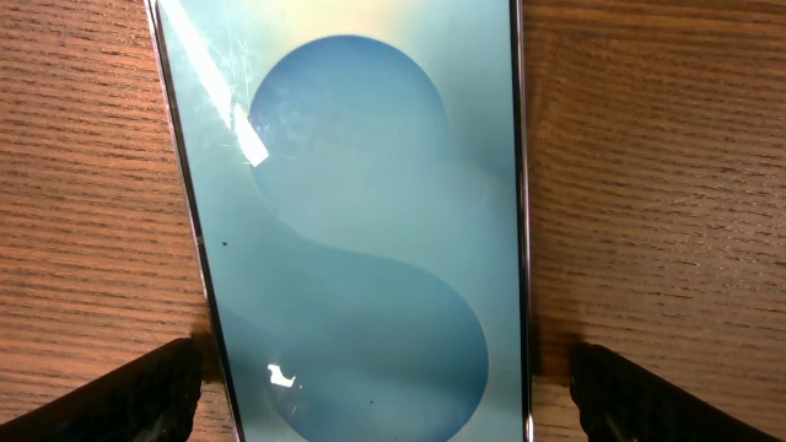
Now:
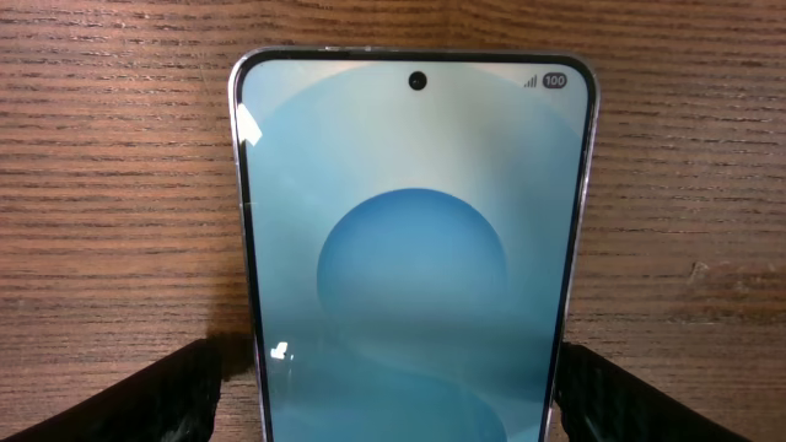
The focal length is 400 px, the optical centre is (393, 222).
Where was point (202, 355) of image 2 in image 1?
on the gripper
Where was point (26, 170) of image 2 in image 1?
[127, 294]
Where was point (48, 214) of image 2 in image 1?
[138, 332]
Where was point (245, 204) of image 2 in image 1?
moved
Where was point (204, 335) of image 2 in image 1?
on the gripper
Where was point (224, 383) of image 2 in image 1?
on the gripper
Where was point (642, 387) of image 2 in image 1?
on the gripper
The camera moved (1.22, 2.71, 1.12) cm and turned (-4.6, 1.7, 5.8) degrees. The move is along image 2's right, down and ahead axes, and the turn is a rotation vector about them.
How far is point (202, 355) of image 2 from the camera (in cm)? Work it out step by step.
Same point in image 1: it moves with the camera, so can't triangulate
Depth by eye ≈ 8.8 cm
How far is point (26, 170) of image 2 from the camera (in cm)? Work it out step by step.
Same point in image 1: (127, 294)
Lens distortion: small
Without the rotation = (127, 294) rotated by (4.6, -1.7, -5.8) degrees = (121, 290)
Disparity in y = 290 − 170 = 120 px
Pixels from centre = 290 − 222 = 68 px
Depth = (focal length × move down − pixels from centre × move ahead) / disparity = (400 × 2.71 − 68 × 1.12) / 120 = (1084 − 76.16) / 120 = 1007.84 / 120 = 8.4 cm
